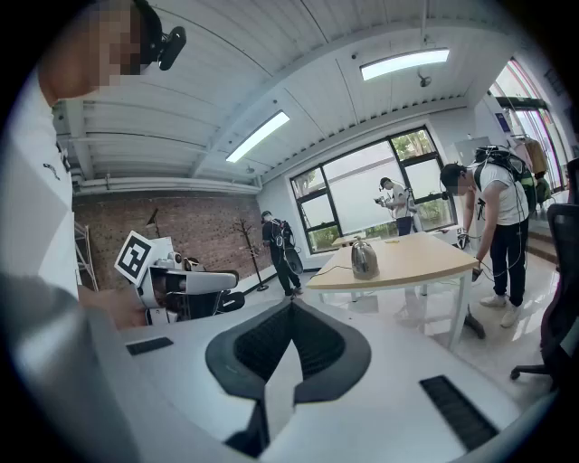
[request] Estimate the real-world distance between the point at column 408, row 165 and the point at column 203, row 144. Measure in meters. Round it. Digits only.
[reply] 3.9
[request] Estimate the real-world distance between the point at column 250, row 285 and the point at column 398, row 146. Measure in meters. Round it. Digits only.
[reply] 4.6
[request] Estimate the real-world distance between the point at column 352, row 228 and the point at column 391, row 174. Measure in meters. Round it. Digits only.
[reply] 1.5
[request] Compute the depth of the point at column 273, row 139 in camera coordinates. Measure in meters. Round it. Digits only.
[reply] 2.3
[request] Say the depth of the point at column 398, row 146. Measure in meters. Round it. Digits only.
[reply] 2.2
